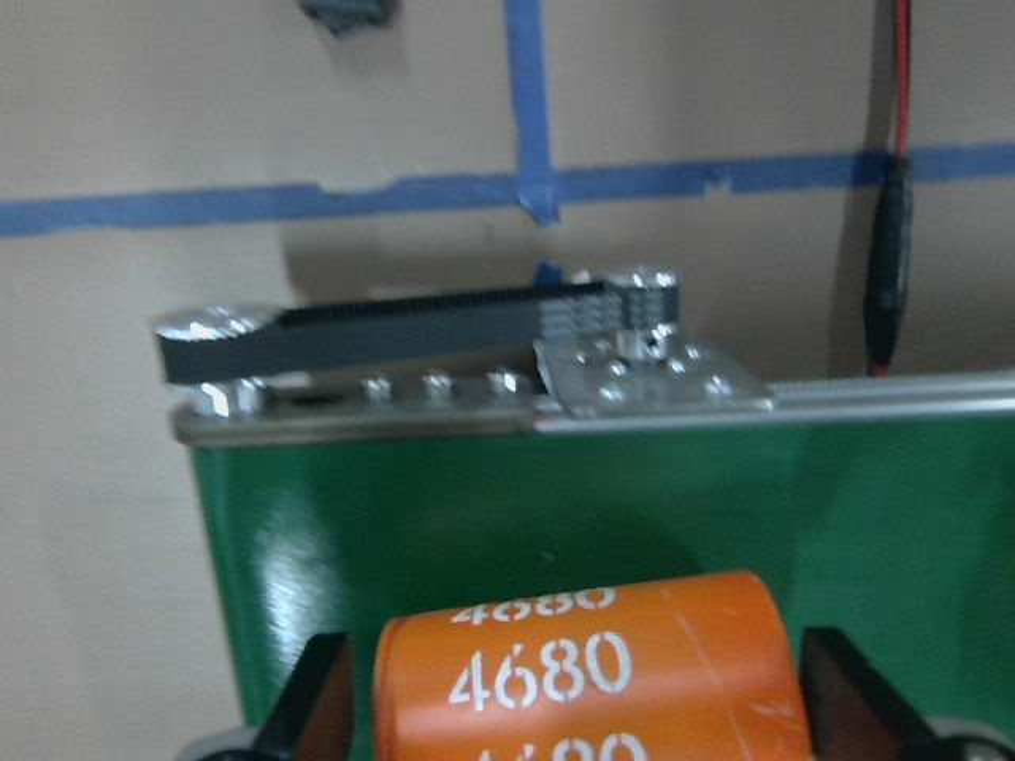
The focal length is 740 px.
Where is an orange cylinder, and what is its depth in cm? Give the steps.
Position in the image: (657, 669)
Edge pixels: (376, 666), (792, 666)
Apparent size = 792 - 376 = 416 px
Real size ≈ 7.7 cm
Distance from the camera = focal length * real size / apparent size = 740 * 7.7 / 416 = 13.7 cm
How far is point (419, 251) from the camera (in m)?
0.221
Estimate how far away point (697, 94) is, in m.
0.210
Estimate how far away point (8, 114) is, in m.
0.206
